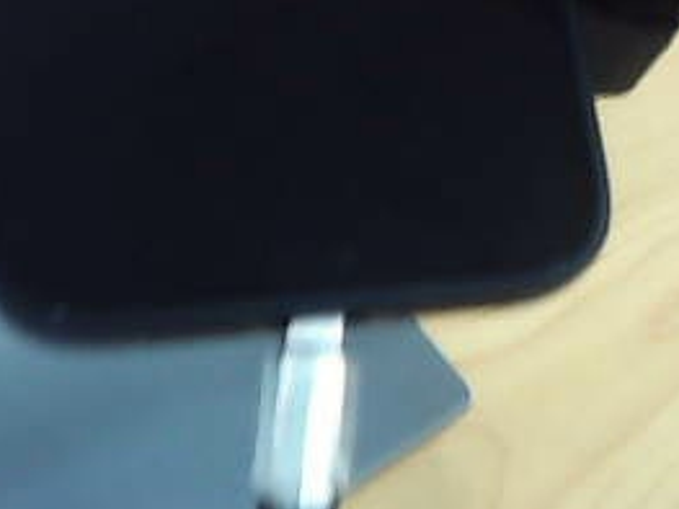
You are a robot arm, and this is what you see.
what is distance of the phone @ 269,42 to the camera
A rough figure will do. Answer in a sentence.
I'd estimate 15 cm.
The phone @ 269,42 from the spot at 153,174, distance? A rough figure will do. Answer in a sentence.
My estimate is 2 cm.
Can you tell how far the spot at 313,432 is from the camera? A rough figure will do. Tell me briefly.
Somewhere near 14 cm.
